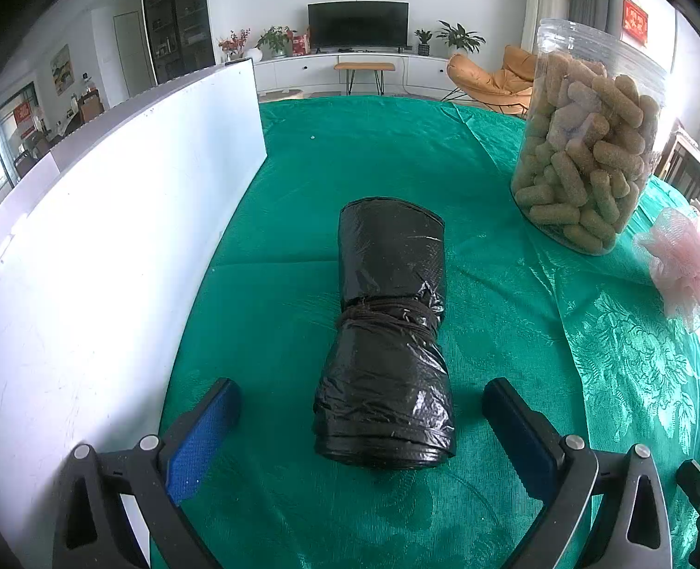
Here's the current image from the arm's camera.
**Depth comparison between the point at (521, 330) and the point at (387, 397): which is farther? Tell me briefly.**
The point at (521, 330) is the more distant one.

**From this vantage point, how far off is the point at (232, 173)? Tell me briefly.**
I'd say 17.4 cm.

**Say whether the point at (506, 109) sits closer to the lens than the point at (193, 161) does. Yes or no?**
No.

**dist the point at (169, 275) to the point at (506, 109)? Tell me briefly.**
Just about 179.5 cm.

